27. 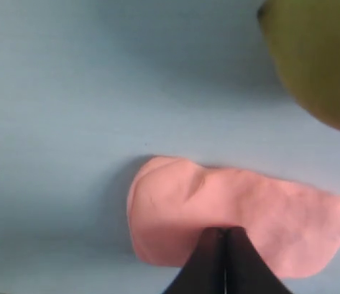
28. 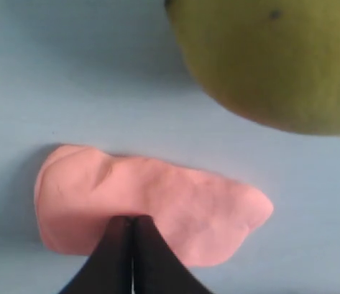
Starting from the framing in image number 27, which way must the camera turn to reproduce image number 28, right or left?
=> right
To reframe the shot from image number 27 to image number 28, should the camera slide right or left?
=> right
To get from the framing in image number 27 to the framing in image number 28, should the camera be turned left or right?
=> right
